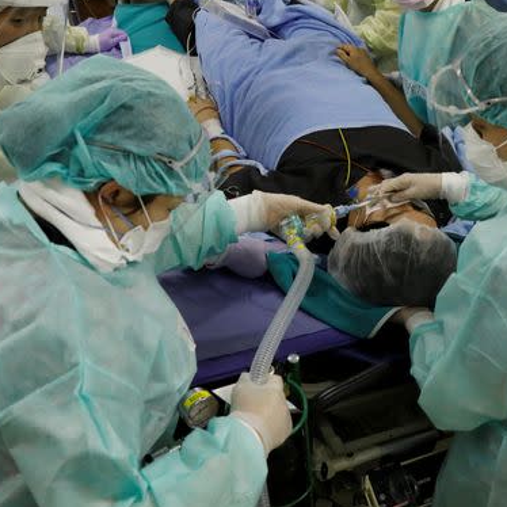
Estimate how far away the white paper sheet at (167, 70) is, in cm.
247.1
